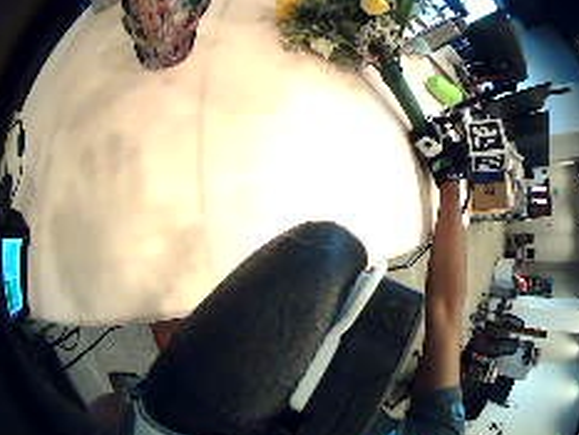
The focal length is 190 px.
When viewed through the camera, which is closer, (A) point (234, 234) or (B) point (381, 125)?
(A) point (234, 234)

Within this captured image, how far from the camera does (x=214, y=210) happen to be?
192mm

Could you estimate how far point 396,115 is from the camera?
306 mm

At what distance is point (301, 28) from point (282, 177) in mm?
240

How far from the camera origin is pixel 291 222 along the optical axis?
0.726 ft

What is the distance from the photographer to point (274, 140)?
8.49 inches

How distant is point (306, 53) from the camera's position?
23.4cm

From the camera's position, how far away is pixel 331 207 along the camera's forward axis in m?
0.24

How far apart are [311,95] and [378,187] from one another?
0.17 m

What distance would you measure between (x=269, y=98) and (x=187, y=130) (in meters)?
0.11

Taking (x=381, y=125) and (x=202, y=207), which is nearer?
(x=202, y=207)

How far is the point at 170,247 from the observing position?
0.17m

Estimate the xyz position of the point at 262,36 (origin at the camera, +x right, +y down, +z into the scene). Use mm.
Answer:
(-58, -262, 205)

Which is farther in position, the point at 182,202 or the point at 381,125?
the point at 381,125

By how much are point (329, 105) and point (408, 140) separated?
0.20m

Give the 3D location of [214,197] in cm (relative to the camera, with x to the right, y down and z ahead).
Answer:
(-7.6, -1.8, 19.2)

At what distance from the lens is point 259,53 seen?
20.6 centimetres

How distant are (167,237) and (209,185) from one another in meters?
0.07

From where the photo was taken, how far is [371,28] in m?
0.18

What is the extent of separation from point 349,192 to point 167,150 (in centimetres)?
22.5

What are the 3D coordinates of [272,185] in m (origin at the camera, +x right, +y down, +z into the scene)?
(-0.020, -0.035, 0.214)
